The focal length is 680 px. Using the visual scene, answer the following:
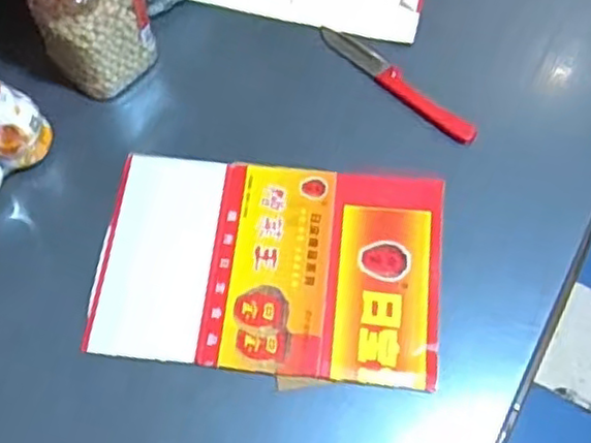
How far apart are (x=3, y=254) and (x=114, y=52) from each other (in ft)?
0.724

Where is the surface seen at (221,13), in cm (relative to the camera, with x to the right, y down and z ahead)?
(-8.5, -23.8, 78.5)

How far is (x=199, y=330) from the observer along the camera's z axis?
0.608 meters

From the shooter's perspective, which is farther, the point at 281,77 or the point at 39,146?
the point at 281,77

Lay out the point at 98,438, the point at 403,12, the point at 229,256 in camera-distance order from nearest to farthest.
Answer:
1. the point at 98,438
2. the point at 229,256
3. the point at 403,12

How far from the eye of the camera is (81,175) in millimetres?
672

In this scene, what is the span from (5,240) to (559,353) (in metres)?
1.147

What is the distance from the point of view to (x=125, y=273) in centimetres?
62.9

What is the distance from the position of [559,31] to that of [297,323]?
1678 mm

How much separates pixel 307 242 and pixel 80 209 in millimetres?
221

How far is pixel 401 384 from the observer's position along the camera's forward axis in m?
0.594

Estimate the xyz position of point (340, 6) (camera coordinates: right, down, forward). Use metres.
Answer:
(0.051, -0.245, 0.783)

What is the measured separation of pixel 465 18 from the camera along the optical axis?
216.8 centimetres

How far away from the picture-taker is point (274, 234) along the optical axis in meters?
0.648

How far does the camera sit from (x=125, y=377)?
0.587m

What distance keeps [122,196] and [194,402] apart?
0.211m

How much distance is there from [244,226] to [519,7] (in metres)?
1.702

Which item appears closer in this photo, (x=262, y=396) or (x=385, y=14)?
(x=262, y=396)

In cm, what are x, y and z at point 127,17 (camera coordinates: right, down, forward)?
(-16.2, -19.7, 65.8)

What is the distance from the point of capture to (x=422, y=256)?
25.21 inches

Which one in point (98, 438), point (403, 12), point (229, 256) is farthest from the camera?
point (403, 12)

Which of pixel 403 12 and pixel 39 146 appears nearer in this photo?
pixel 39 146

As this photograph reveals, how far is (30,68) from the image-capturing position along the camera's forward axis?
0.711 m
